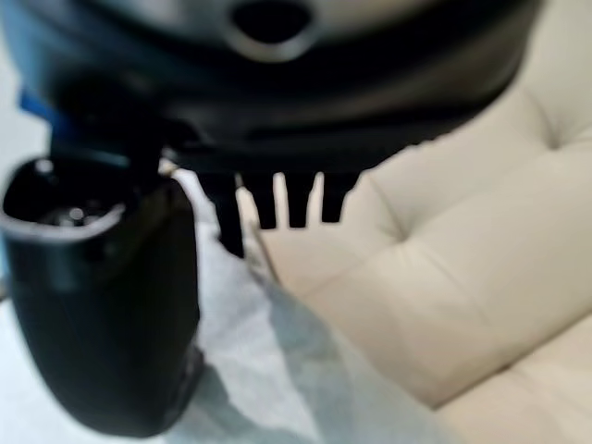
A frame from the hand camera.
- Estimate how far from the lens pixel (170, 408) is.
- ~8.2 centimetres
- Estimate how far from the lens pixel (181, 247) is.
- ~7.1 centimetres
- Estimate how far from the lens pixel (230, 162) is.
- ~7.2 centimetres
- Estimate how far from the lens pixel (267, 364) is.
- ~12.2 centimetres
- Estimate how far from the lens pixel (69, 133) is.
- ~5.1 centimetres
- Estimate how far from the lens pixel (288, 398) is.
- ~11.7 centimetres
